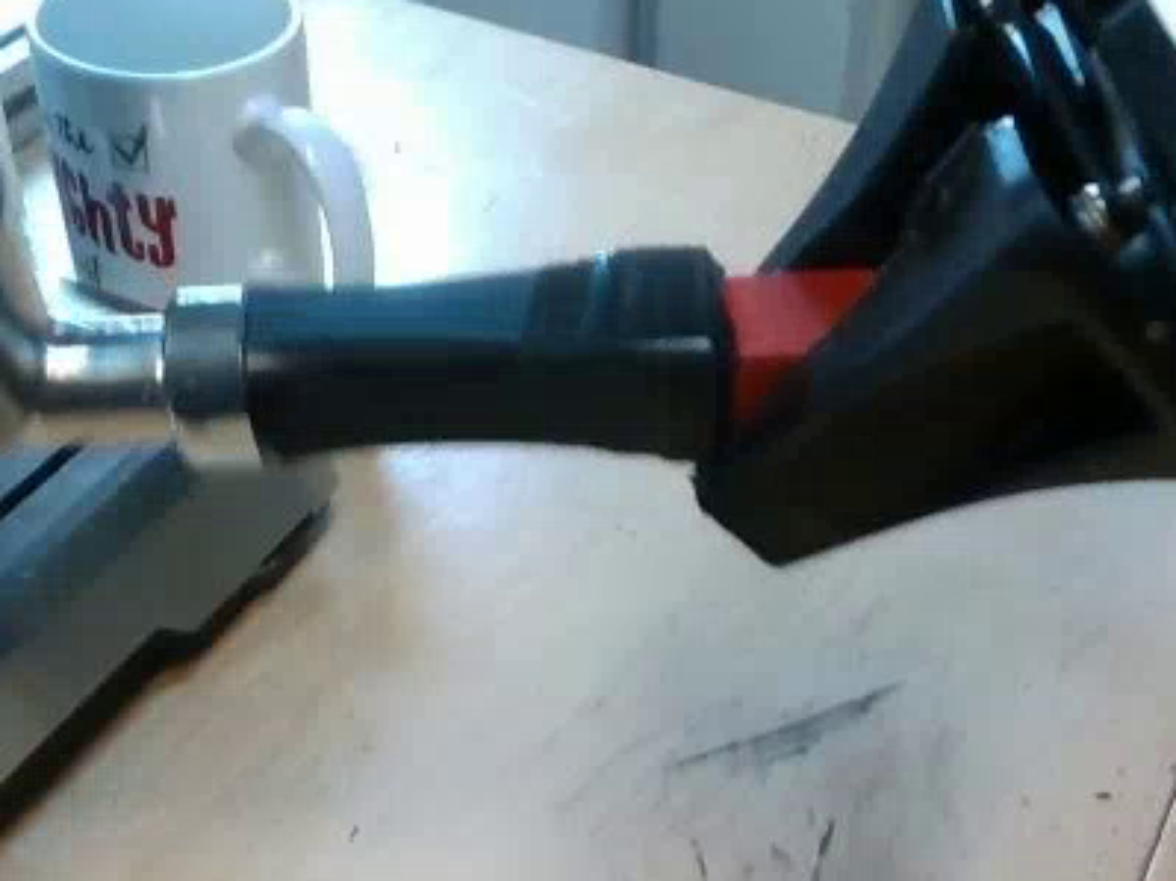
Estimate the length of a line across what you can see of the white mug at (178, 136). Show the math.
Real span ≈ 8.1 cm
Endpoints: (54, 163), (308, 109)
Span in pixels = √((308 - 54)² + (163 - 109)²) = 260 px
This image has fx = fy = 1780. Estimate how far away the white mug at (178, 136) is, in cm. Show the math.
Depth = focal length × real span / span in pixels = 1780 × 8.1 / 260 = 55.5 cm
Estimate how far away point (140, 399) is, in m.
0.26
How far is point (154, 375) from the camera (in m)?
0.26
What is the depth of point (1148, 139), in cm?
21.6
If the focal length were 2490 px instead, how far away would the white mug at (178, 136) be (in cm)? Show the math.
Depth = focal length × real span / span in pixels = 2490 × 8.1 / 260 = 77.6 cm
